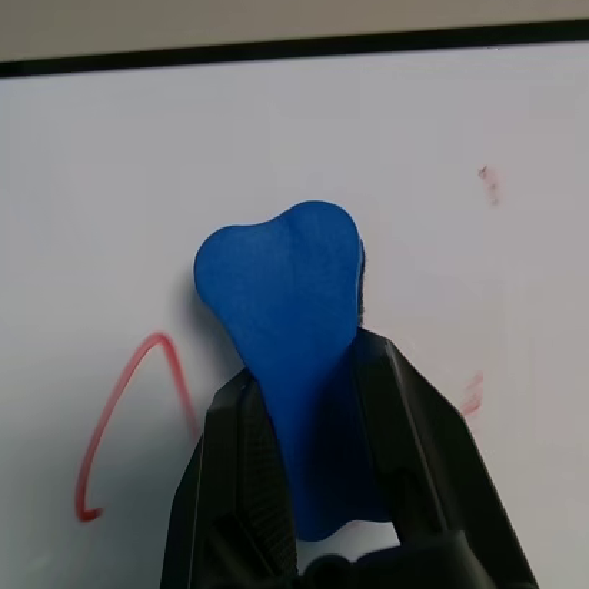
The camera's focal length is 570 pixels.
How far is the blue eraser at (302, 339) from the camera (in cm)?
13.1
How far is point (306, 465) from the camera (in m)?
0.125
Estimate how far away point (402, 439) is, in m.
0.088
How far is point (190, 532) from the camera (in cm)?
8.7
